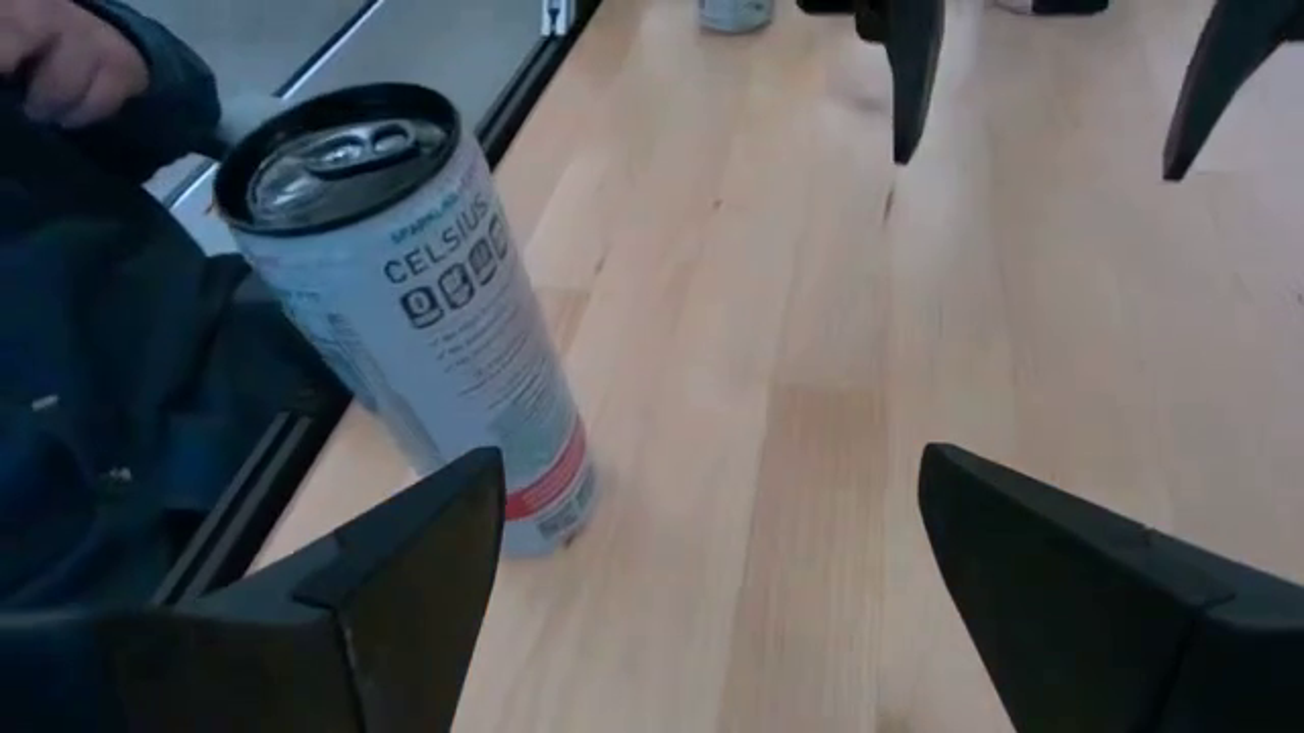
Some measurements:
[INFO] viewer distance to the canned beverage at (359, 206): 13.0 cm
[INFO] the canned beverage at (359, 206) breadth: 5.3 cm
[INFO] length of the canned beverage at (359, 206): 15.7 cm
